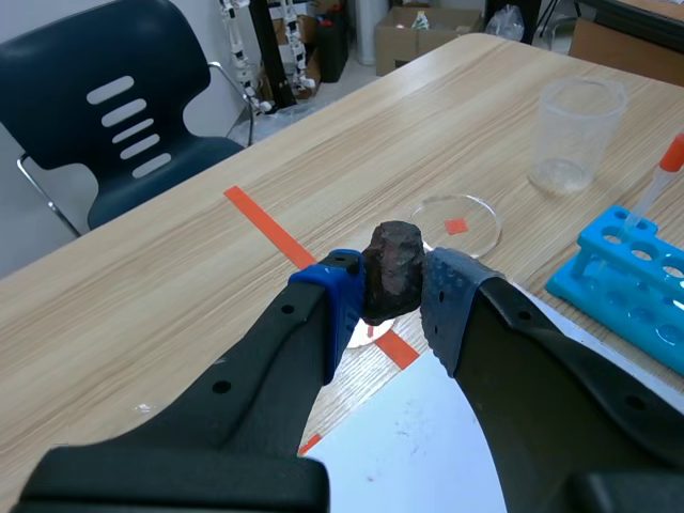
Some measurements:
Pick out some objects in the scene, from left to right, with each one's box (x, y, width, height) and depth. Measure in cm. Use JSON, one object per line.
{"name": "dark blue chair", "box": [0, 0, 242, 236], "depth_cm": 87.3}
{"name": "clear plastic bag", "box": [228, 98, 102, 48], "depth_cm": 170.0}
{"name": "cardboard box", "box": [260, 50, 61, 50], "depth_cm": 186.0}
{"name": "cardboard box", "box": [273, 16, 43, 29], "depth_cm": 178.0}
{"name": "white paper sheet", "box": [308, 297, 376, 216], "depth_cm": 29.9}
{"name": "cardboard box", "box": [376, 7, 106, 69], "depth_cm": 182.5}
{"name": "clear petri dish", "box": [409, 195, 92, 64], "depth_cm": 42.9}
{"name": "clear plastic bag", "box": [485, 4, 40, 38], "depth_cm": 174.4}
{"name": "clear plastic cup", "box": [529, 77, 98, 116], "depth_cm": 37.5}
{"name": "blue test tube rack", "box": [546, 206, 138, 169], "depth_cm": 34.0}

